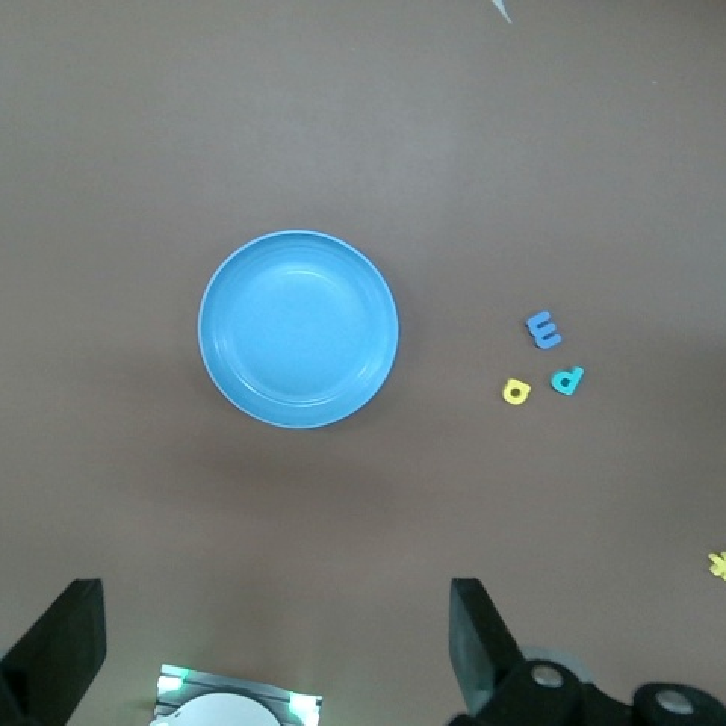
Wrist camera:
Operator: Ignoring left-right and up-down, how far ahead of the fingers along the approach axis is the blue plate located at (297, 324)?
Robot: About 43.9 cm, forward only.
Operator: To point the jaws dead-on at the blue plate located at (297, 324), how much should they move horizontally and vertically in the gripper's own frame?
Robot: The gripper should go 1.0 cm to the left and 7.0 cm up.
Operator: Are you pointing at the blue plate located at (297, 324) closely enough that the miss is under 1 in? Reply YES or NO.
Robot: NO
